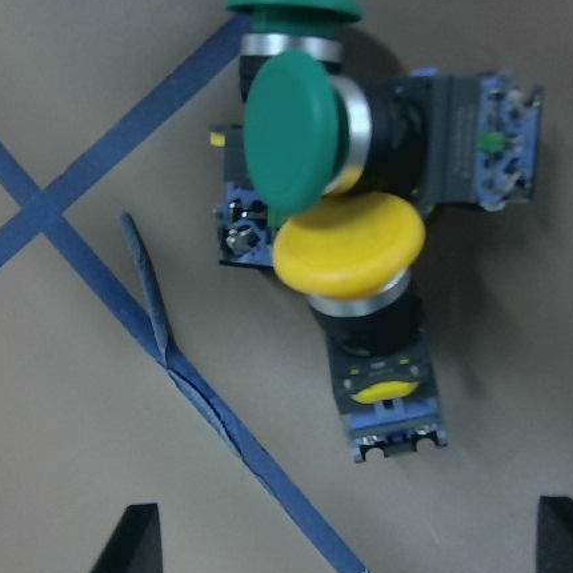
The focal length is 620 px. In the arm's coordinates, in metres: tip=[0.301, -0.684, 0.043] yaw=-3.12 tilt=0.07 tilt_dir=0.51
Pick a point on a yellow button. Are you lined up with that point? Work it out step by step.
Yellow button: pixel (343, 249)
Going straight down, the gripper lands at: (342, 428)
Offset right in the image: about 0.000 m
Offset up in the image: about 0.068 m
Image right, in the arm's axes = (cos(yaw), sin(yaw)) = (cos(-3.12), sin(-3.12)) = (-1.000, -0.022)
Image up, in the arm's axes = (-sin(yaw), cos(yaw)) = (0.022, -1.000)
Move = offset right * image right + offset up * image up = 0.000 * (-1.000, -0.022) + 0.068 * (0.022, -1.000) = (0.001, -0.068) m
Goal = tip + move = (0.301, -0.684) + (0.001, -0.068) = (0.302, -0.752) m
Distance to move = sqrt(0.001^2 + (-0.068)^2) = 0.068 m
Lined up (within 0.02 m)? 0.068 >= 0.02, so no
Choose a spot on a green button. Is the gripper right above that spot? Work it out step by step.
Green button: pixel (293, 107)
Going straight down, the gripper lands at: (342, 428)
Offset right in the image: about -0.011 m
Offset up in the image: about 0.101 m
Image right, in the arm's axes = (cos(yaw), sin(yaw)) = (cos(-3.12), sin(-3.12)) = (-1.000, -0.022)
Image up, in the arm's axes = (-sin(yaw), cos(yaw)) = (0.022, -1.000)
Move = offset right * image right + offset up * image up = -0.011 * (-1.000, -0.022) + 0.101 * (0.022, -1.000) = (0.013, -0.101) m
Goal = tip + move = (0.301, -0.684) + (0.013, -0.101) = (0.314, -0.785) m
Distance to move = sqrt(0.013^2 + (-0.101)^2) = 0.102 m
Lined up (within 0.02 m)? 0.102 >= 0.02, so no
